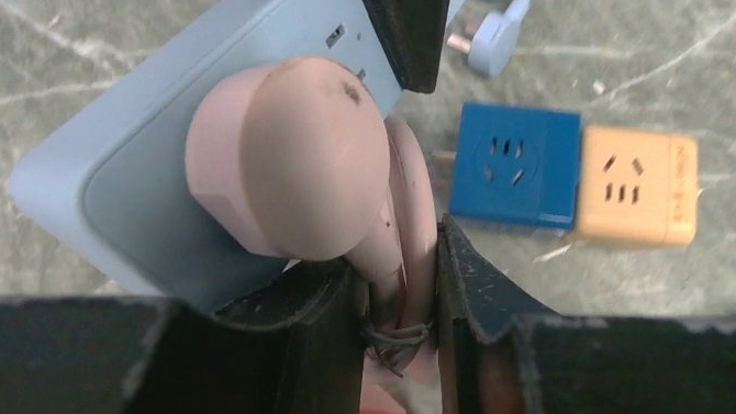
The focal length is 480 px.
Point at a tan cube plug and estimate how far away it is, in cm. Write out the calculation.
Position in the image: (639, 177)
Edge pixels: (580, 181), (698, 193)
Apparent size = √((698 - 580)² + (193 - 181)²) = 119 px
Real size ≈ 5.7 cm
Distance from the camera = focal length · real size / apparent size = 480 · 5.7 / 119 = 23.0 cm
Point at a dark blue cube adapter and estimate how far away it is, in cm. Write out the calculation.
Position in the image: (516, 157)
Edge pixels: (454, 159), (579, 172)
Apparent size = √((579 - 454)² + (172 - 159)²) = 126 px
Real size ≈ 6.0 cm
Distance from the camera = focal length · real size / apparent size = 480 · 6.0 / 126 = 22.9 cm
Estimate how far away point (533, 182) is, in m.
0.23
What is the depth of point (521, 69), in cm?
30.7
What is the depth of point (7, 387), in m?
0.03
